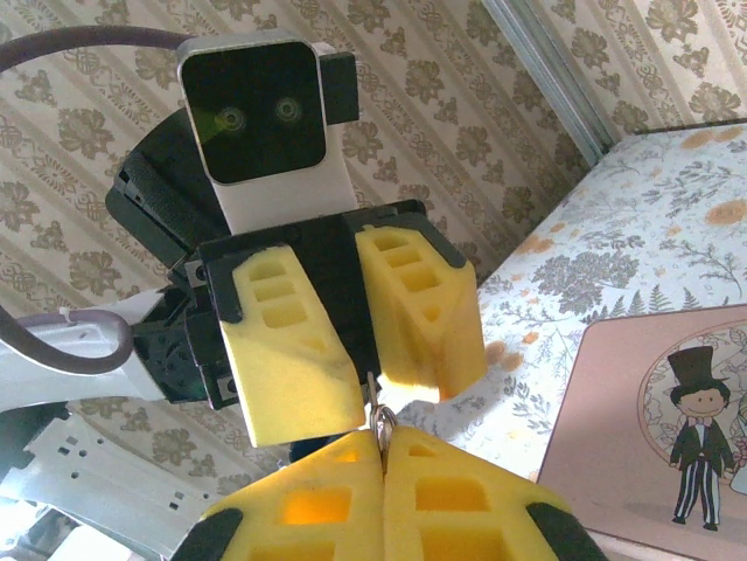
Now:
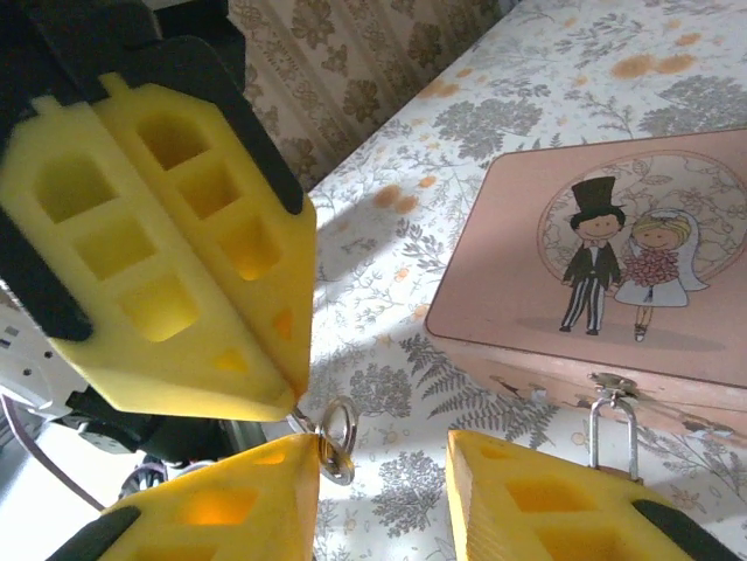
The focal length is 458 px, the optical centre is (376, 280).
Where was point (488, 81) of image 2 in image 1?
[581, 234]
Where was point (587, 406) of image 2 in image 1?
out of view
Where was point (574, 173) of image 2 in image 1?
[669, 341]
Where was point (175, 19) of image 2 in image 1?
moved
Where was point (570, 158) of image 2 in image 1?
[663, 325]
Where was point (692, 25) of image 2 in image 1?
out of view
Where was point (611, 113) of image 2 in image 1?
[711, 262]
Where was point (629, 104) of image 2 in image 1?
[730, 251]
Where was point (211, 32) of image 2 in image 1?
moved
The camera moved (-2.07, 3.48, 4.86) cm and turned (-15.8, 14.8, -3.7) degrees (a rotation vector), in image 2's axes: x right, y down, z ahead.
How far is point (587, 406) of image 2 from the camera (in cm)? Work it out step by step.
Same point in image 1: out of view, so can't triangulate
Estimated depth: about 29.9 cm
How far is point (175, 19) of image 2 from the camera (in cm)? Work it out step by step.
Same point in image 1: it moved, so can't triangulate
Estimated depth: about 11.0 cm
